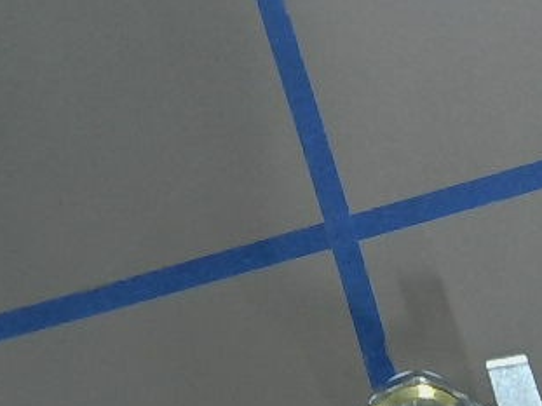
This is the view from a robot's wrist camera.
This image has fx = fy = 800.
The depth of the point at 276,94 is 11.7 inches.
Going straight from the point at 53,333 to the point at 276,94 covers 4.8 inches.
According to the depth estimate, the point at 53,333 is 12.4 inches from the camera.
